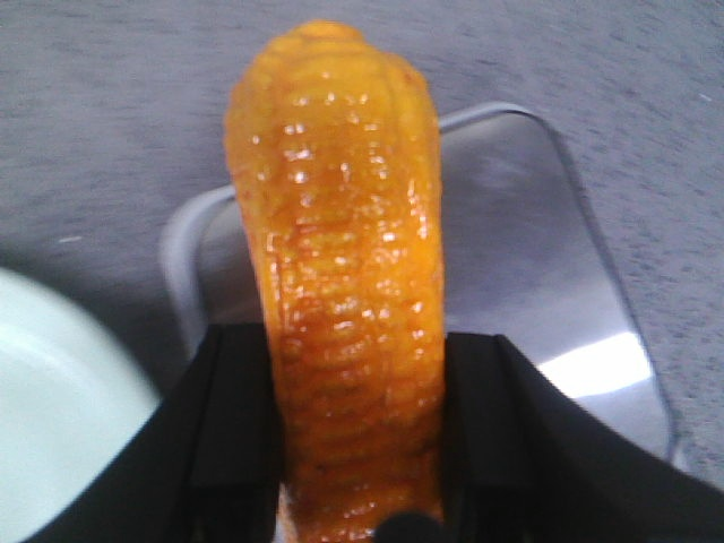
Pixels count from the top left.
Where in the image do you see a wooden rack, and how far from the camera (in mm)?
I don't see any wooden rack in this image.
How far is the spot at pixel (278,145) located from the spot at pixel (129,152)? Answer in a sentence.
A straight line from the spot at pixel (278,145) to the spot at pixel (129,152) would be 139 millimeters long.
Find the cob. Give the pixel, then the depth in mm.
(346,284), 96 millimeters
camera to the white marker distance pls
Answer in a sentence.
I'd need a view that shows the white marker, and this one doesn't.
